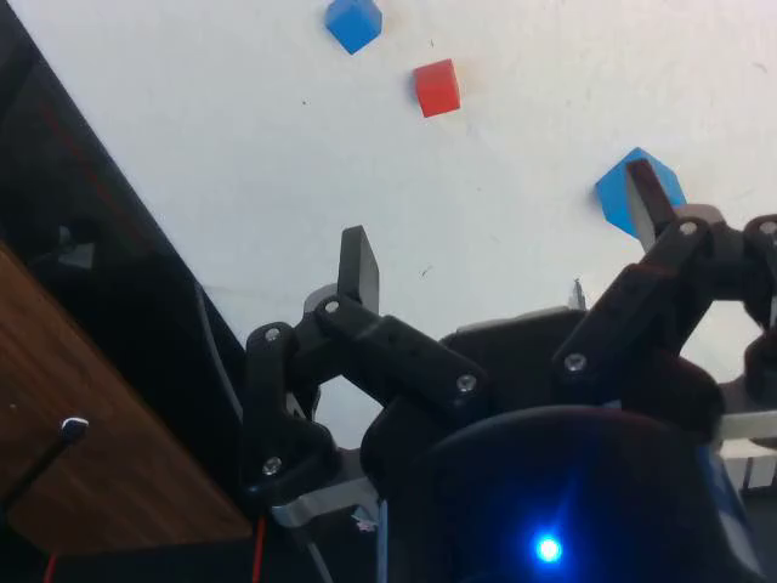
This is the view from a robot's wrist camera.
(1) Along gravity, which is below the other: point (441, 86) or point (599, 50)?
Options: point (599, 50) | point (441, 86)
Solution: point (599, 50)
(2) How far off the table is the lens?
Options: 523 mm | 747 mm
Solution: 523 mm
